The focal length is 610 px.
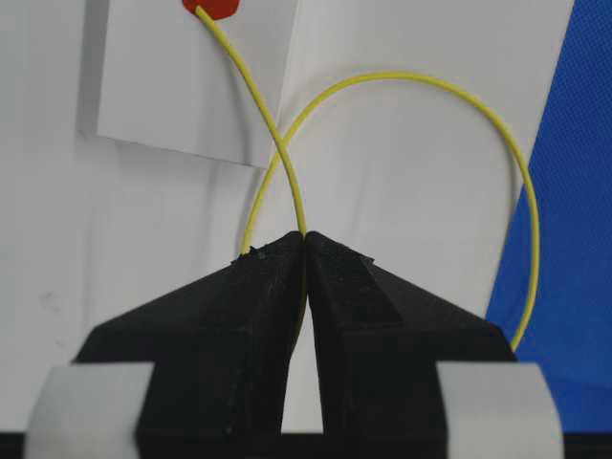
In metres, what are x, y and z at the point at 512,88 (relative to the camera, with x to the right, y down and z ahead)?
(0.073, -0.046, 0.206)

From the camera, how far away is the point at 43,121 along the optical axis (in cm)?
20.4

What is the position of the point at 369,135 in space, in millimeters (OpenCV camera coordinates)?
(25, -31, 209)

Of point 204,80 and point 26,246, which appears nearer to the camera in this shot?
point 204,80

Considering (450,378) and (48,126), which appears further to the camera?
(48,126)

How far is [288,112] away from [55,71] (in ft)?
0.255

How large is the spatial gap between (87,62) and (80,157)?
0.104 feet

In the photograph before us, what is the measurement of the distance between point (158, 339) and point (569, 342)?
212 millimetres

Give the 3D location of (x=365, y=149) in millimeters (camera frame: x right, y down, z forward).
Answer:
(24, -26, 210)

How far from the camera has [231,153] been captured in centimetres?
19.0

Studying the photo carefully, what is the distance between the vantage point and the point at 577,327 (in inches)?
9.41

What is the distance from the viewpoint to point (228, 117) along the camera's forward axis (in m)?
0.187

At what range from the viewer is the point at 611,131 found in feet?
0.703

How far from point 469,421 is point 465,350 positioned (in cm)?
1.1

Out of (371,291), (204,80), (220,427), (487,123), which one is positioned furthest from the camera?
(487,123)

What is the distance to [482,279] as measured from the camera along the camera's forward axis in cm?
22.6

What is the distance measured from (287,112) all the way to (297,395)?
11.0 centimetres

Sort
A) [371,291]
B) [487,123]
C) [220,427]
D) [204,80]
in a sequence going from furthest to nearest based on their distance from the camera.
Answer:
[487,123], [204,80], [371,291], [220,427]

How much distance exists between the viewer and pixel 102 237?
8.51 inches

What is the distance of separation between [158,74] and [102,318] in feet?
0.315

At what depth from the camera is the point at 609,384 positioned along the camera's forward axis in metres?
0.247

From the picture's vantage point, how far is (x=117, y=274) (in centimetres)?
22.1

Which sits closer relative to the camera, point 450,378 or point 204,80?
point 450,378
